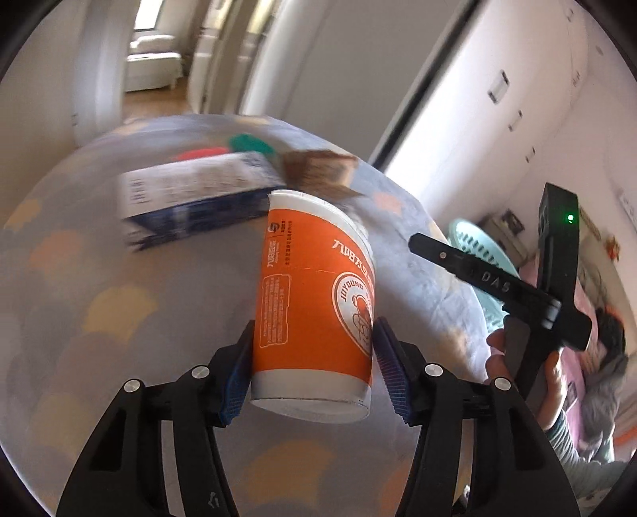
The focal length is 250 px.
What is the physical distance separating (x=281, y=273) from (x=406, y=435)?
15.6 cm

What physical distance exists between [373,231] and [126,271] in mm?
246

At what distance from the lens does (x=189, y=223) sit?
0.561 ft

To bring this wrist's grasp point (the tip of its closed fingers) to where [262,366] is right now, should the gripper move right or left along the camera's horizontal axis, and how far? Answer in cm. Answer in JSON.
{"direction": "left", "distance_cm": 2.2}

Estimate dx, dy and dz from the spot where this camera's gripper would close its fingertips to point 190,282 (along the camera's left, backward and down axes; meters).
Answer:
(0.090, -0.025, -0.022)

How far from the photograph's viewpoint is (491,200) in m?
1.518

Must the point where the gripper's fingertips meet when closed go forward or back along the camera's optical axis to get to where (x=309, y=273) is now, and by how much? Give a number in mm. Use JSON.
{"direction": "back", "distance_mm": 26}

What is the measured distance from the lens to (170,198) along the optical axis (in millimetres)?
149

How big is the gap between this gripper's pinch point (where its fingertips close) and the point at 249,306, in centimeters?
5.9

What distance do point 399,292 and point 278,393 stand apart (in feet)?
0.581

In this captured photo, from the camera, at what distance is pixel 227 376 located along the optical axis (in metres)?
0.074

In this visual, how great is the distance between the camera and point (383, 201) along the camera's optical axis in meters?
0.327

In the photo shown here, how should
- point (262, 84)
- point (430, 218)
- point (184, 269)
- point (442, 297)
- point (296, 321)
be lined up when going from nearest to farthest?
point (296, 321), point (184, 269), point (442, 297), point (430, 218), point (262, 84)

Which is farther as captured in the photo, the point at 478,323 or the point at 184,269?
the point at 478,323

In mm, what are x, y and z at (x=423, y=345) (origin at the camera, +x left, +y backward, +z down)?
(-96, -201, 75)

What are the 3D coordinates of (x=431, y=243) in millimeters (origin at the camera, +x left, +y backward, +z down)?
(-84, -168, -15)

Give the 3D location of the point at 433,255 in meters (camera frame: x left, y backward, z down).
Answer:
(-0.083, -0.163, -0.006)

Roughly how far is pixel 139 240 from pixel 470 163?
1166 mm

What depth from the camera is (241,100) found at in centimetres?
78.2

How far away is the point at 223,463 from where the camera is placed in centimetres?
9.6

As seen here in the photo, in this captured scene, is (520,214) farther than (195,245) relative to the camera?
Yes

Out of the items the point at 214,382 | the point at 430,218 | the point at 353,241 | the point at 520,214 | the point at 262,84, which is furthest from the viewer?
the point at 520,214

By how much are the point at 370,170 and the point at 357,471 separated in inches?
15.45

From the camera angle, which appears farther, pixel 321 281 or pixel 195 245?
pixel 195 245

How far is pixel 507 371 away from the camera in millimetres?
131

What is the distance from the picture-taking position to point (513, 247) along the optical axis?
5.129ft

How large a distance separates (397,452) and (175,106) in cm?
305.5
